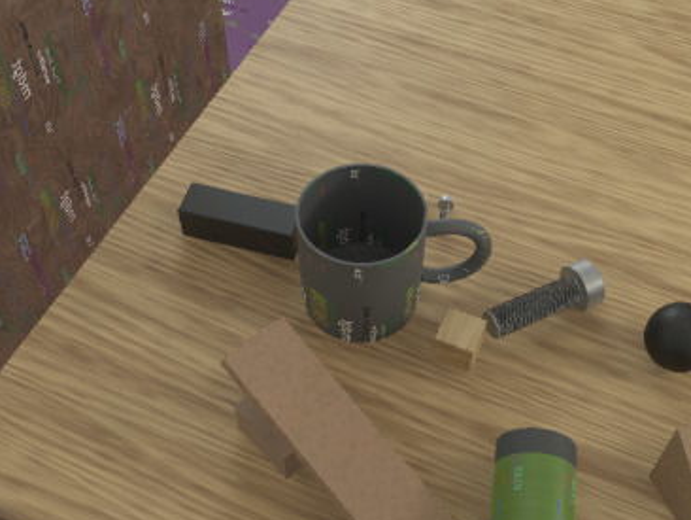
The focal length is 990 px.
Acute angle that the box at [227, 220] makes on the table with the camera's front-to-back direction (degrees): 74
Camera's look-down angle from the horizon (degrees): 53
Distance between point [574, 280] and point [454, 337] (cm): 8.8
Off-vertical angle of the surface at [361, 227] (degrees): 1
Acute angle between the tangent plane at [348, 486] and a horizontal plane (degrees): 16
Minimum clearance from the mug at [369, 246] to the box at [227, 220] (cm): 1.3
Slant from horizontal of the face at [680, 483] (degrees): 90
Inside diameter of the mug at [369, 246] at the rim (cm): 7.3
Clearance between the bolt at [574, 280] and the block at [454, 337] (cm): 0.4
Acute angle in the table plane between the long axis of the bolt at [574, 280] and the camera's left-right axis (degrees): 26
